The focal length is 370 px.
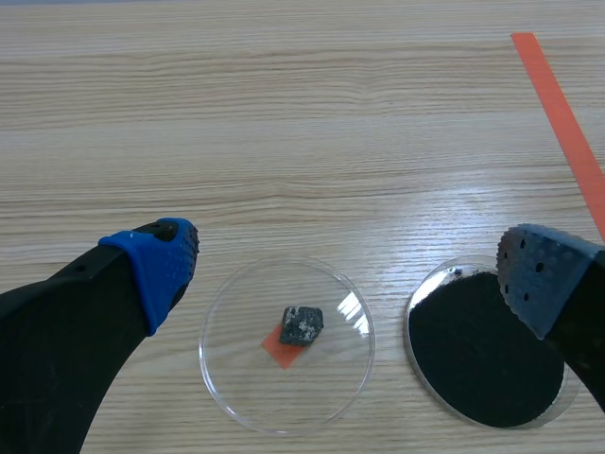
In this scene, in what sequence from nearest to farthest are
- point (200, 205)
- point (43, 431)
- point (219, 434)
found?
point (43, 431), point (219, 434), point (200, 205)

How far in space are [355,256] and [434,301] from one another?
1.97 inches

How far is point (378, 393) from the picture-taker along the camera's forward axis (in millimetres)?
185

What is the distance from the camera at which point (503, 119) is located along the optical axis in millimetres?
268

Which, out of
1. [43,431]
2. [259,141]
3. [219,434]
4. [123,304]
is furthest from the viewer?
[259,141]

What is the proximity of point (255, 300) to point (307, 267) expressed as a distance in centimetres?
3.5

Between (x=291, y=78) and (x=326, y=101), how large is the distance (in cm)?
3.7

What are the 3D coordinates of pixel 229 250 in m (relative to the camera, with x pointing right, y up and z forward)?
(-0.046, -0.010, 0.224)

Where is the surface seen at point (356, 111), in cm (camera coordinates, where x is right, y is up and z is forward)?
(3.7, 9.0, 27.2)

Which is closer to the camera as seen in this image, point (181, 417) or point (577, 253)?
point (577, 253)

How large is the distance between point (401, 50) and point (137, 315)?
0.973ft

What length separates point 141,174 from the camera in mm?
249

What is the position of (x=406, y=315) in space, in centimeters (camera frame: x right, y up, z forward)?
(5.4, -4.4, 20.0)

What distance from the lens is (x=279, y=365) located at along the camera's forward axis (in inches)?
7.56

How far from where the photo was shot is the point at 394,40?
30.8cm

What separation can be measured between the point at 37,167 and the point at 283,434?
0.775 ft

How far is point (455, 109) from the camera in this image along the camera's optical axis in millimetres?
272

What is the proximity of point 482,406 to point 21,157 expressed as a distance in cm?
32.5

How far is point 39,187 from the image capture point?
0.245 m

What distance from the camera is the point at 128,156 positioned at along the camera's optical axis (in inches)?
10.07

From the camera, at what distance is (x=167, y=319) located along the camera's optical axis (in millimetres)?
205

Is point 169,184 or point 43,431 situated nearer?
point 43,431

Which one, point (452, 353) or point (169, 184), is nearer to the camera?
point (452, 353)
